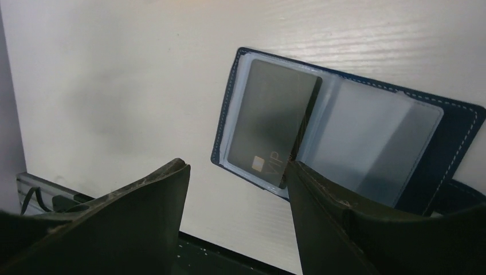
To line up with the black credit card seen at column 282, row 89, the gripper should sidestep right.
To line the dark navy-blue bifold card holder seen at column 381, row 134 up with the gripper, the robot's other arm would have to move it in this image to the left.
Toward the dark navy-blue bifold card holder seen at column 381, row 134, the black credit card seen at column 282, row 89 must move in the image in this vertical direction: down.
